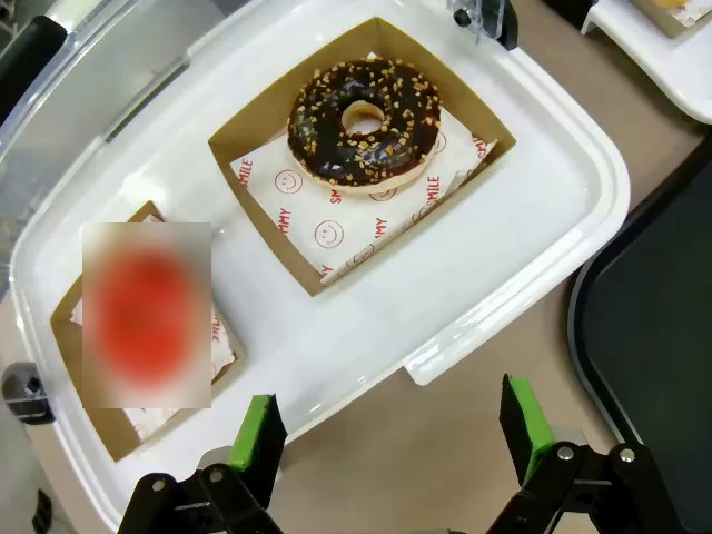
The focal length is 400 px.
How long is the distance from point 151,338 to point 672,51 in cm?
43.5

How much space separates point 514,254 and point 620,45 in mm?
178

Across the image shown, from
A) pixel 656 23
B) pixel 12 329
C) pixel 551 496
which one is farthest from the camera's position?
pixel 12 329

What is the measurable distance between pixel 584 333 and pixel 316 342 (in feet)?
0.534

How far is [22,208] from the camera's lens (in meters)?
0.286

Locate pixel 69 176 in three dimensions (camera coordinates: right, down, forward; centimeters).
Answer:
(-26.0, -8.8, 29.4)

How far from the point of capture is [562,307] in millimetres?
218

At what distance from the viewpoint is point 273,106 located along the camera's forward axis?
246 millimetres

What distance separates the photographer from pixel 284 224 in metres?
0.246

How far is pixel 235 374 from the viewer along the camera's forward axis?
9.76 inches

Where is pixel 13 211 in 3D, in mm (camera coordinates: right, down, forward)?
(-327, -58, 283)

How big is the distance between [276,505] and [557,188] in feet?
0.893

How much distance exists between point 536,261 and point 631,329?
8.1 centimetres

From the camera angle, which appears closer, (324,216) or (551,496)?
(551,496)

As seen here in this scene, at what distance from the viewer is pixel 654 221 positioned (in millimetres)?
209

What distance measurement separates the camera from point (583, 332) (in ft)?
0.694

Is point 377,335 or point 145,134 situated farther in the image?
point 145,134

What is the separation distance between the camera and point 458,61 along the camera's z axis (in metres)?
0.249

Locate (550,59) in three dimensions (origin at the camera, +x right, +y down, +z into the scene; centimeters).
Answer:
(13.9, -15.3, 23.8)

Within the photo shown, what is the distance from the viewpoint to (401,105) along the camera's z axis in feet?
0.704

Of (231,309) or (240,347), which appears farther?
(231,309)

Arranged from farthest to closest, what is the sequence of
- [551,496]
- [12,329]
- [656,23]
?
[12,329] > [656,23] > [551,496]

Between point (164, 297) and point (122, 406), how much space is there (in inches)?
3.68
